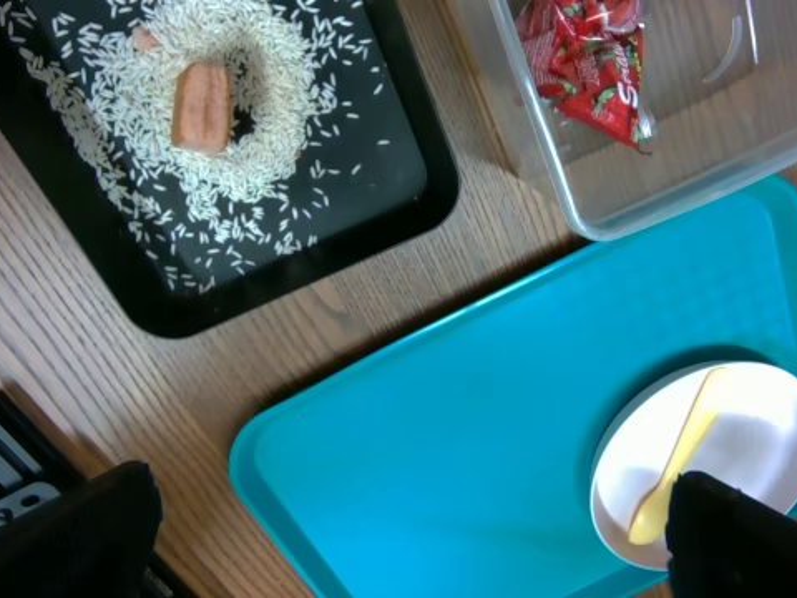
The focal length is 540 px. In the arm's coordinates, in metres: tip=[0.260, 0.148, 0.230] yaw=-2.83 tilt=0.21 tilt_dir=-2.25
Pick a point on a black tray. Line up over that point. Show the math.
Black tray: pixel (371, 221)
Where the gripper would land: (345, 224)
Offset right in the picture: about 0.015 m
Offset up in the picture: about 0.001 m
Picture right, in the arm's axes = (cos(yaw), sin(yaw)) = (cos(-2.83), sin(-2.83)) = (-0.952, -0.307)
Picture up, in the arm's axes = (-sin(yaw), cos(yaw)) = (0.307, -0.952)
Move = offset right * picture right + offset up * picture up = 0.015 * (-0.952, -0.307) + 0.001 * (0.307, -0.952) = (-0.014, -0.006) m
New position = tip + move = (0.260, 0.148) + (-0.014, -0.006) = (0.246, 0.142) m
Distance to move = sqrt((-0.014)^2 + (-0.006)^2) = 0.015 m
Lined up before moving (within 0.02 m)? 0.015 < 0.02, so yes
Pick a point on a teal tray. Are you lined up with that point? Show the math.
Teal tray: pixel (410, 472)
Where the gripper would land: (345, 224)
Offset right in the picture: about 0.039 m
Offset up in the picture: about -0.180 m
Picture right, in the arm's axes = (cos(yaw), sin(yaw)) = (cos(-2.83), sin(-2.83)) = (-0.952, -0.307)
Picture up, in the arm's axes = (-sin(yaw), cos(yaw)) = (0.307, -0.952)
Move = offset right * picture right + offset up * picture up = 0.039 * (-0.952, -0.307) + (-0.180) * (0.307, -0.952) = (-0.092, 0.159) m
New position = tip + move = (0.260, 0.148) + (-0.092, 0.159) = (0.168, 0.307) m
Distance to move = sqrt((-0.092)^2 + 0.159^2) = 0.184 m
Lined up (within 0.02 m)? 0.184 >= 0.02, so no
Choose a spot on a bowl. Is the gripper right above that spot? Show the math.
Bowl: pixel (757, 450)
Where the gripper would land: (345, 224)
Offset right in the picture: about 0.316 m
Offset up in the picture: about -0.188 m
Picture right, in the arm's axes = (cos(yaw), sin(yaw)) = (cos(-2.83), sin(-2.83)) = (-0.952, -0.307)
Picture up, in the arm's axes = (-sin(yaw), cos(yaw)) = (0.307, -0.952)
Move = offset right * picture right + offset up * picture up = 0.316 * (-0.952, -0.307) + (-0.188) * (0.307, -0.952) = (-0.359, 0.082) m
New position = tip + move = (0.260, 0.148) + (-0.359, 0.082) = (-0.099, 0.230) m
Distance to move = sqrt((-0.359)^2 + 0.082^2) = 0.368 m
Lined up (within 0.02 m)? 0.368 >= 0.02, so no
